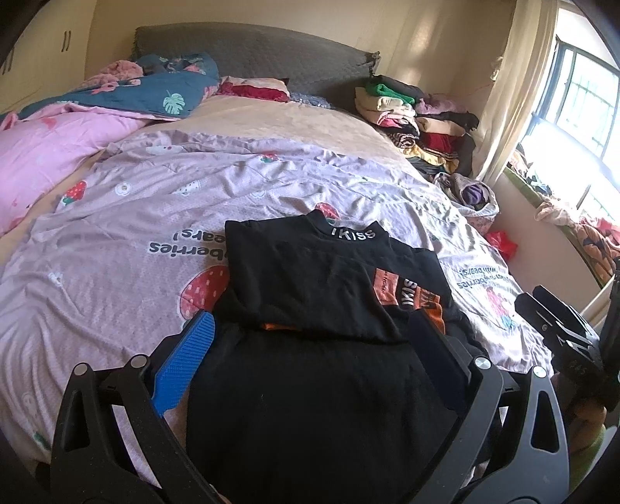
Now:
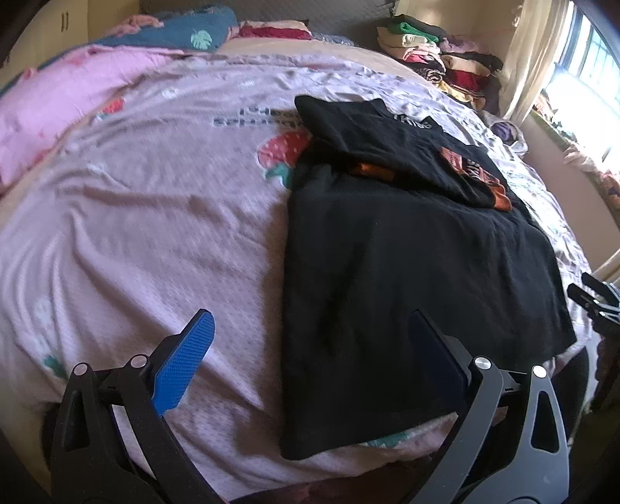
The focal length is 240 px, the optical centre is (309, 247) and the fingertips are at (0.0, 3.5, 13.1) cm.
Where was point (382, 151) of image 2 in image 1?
[294, 304]
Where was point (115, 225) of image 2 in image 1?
[72, 353]
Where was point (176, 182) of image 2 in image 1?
[114, 321]
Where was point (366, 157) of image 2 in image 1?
[270, 319]
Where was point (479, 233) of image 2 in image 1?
[382, 390]
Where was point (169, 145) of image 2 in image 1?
[111, 273]
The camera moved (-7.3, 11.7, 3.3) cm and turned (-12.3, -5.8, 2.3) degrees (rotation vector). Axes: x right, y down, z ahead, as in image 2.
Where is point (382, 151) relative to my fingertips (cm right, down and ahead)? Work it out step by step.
In image 1: (294, 304)
Lens distortion: too large to triangulate
Depth by eye: about 25.0 cm
Right of the camera: about 8.3 cm
Down from the camera: about -10.9 cm
From the fingertips = (right, down, depth) - fingertips = (8.3, -10.9, 25.0) - (0.0, 3.5, 13.1) = (8.3, -14.4, 11.9) cm
If I closed now, would that point be between the fingertips? no
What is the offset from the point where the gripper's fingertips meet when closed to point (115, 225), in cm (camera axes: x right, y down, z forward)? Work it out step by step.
In image 1: (72, 353)
Lens distortion: too large to triangulate
Depth by eye: about 16.3 cm
Right of the camera: about -17.5 cm
Down from the camera: about -2.0 cm
From the fingertips = (right, down, depth) - fingertips = (-17.5, -2.0, 16.3) - (0.0, 3.5, 13.1) = (-17.5, -5.5, 3.2) cm
If I closed now, would that point be between the fingertips? no
